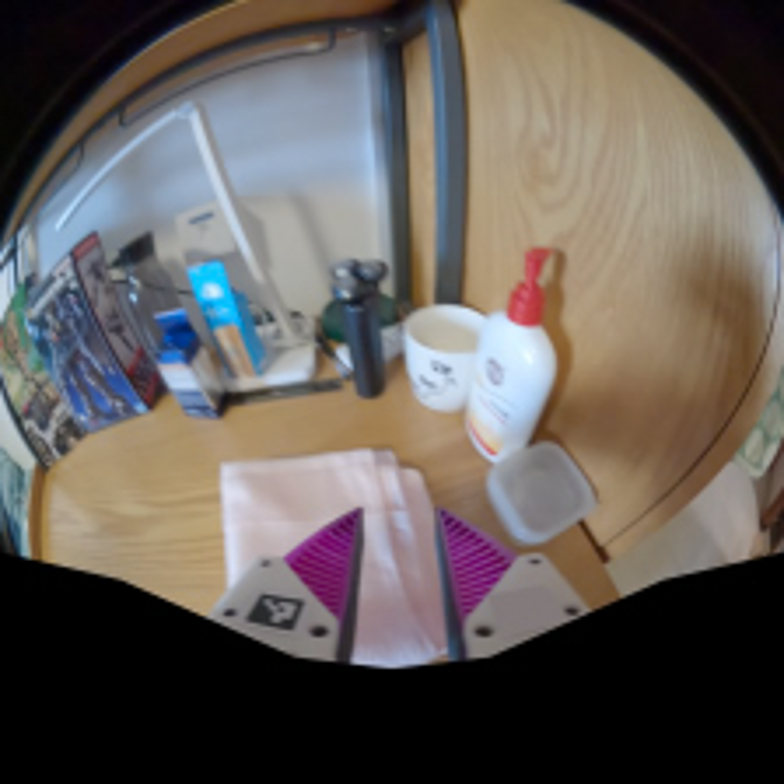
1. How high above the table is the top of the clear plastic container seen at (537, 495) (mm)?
Approx. 45 millimeters
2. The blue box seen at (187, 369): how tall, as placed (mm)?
Approx. 139 millimeters
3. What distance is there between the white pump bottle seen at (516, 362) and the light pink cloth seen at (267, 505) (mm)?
Approx. 226 millimeters
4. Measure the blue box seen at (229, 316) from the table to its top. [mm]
Approx. 180 millimeters
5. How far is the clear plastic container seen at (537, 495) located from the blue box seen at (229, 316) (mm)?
Approx. 369 millimeters
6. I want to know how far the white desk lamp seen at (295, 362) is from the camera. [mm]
Approx. 397 millimeters
